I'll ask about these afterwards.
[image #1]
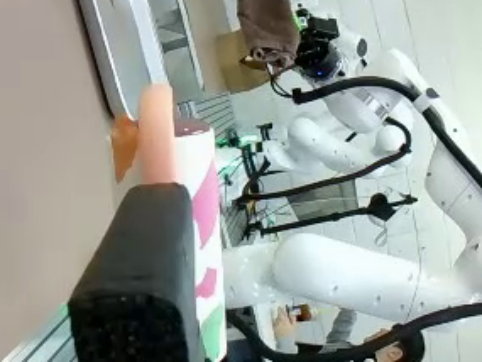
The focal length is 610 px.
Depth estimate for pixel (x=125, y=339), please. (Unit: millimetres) 93
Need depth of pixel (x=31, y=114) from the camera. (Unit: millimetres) 599
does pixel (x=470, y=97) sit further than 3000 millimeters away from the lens yes
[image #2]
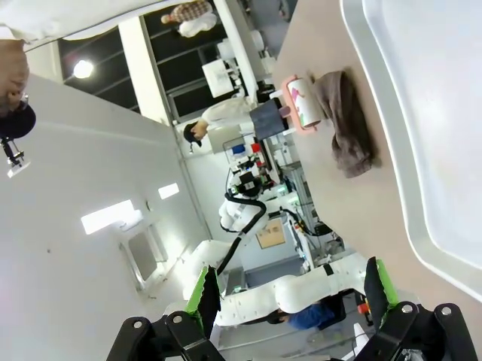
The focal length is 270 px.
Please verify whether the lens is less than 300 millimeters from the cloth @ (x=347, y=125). no
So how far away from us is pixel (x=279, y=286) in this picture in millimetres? 868
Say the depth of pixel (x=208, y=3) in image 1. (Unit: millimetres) 2798
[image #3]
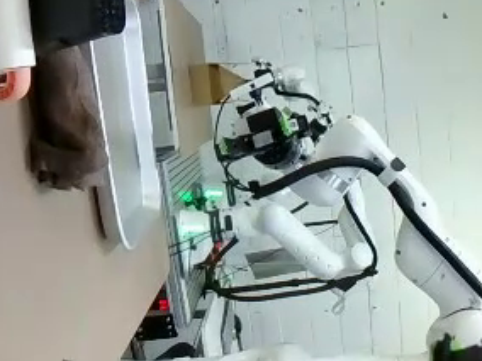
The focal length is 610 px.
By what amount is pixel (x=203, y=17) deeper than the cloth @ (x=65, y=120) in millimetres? 3490
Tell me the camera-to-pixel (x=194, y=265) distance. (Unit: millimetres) 2358
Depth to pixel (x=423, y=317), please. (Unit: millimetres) 3986
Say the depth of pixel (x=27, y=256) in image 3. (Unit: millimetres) 527
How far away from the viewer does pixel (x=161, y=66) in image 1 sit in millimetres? 1088
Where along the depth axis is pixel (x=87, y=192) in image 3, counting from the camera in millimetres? 729
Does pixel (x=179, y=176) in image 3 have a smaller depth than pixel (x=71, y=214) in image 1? no
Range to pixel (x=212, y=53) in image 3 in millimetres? 4085
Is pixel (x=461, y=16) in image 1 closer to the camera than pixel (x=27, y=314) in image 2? no
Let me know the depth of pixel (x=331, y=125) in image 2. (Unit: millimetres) 563
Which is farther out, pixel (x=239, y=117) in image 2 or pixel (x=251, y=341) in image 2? pixel (x=251, y=341) in image 2
